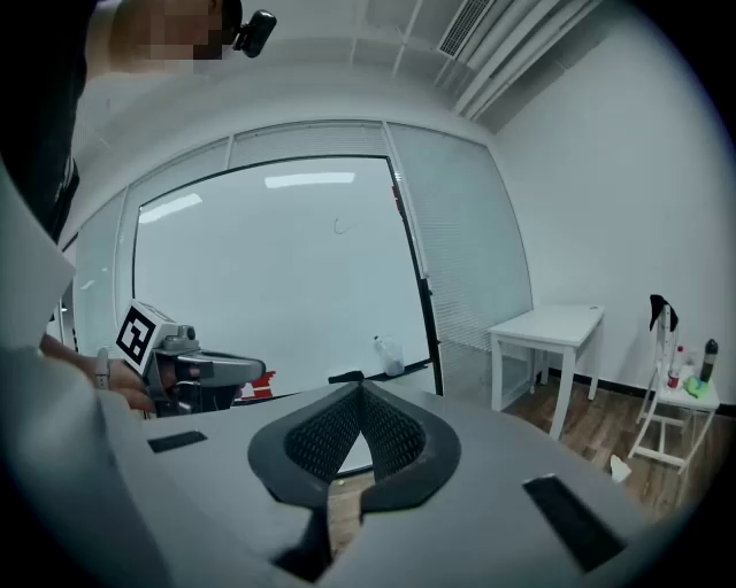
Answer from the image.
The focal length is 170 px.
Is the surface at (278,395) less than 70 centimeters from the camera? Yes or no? Yes
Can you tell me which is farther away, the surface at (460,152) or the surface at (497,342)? The surface at (460,152)
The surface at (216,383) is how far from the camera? 14.4 centimeters
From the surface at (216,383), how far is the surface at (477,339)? 131.6 centimeters
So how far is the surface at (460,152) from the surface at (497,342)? 159.5 centimeters
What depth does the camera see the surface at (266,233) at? 52.9 centimeters
